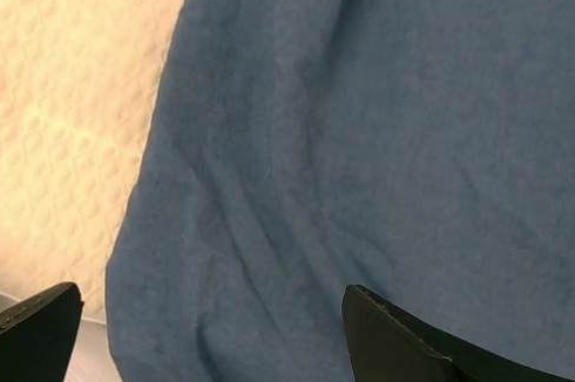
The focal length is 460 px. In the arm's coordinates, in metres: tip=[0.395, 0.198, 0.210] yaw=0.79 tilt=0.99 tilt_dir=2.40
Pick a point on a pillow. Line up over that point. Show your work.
Pillow: at (1, 100)
Going straight down, the gripper lands at: (228, 291)
Gap right in the picture ≈ -0.131 m
Gap up in the picture ≈ 0.109 m
Picture right, in the arm's axes = (cos(yaw), sin(yaw)) = (cos(0.79), sin(0.79)) = (0.704, 0.710)
Picture up, in the arm's axes = (-sin(yaw), cos(yaw)) = (-0.710, 0.704)
Move = gap right × picture right + gap up × picture up = -0.131 × (0.704, 0.710) + 0.109 × (-0.710, 0.704) = (-0.170, -0.016) m
Goal = tip + move = (0.395, 0.198) + (-0.170, -0.016) = (0.225, 0.182) m
Length of the move = √((-0.170)² + (-0.016)²) = 0.171 m
Lined up already (within 0.02 m)? 0.171 ≥ 0.02, so no
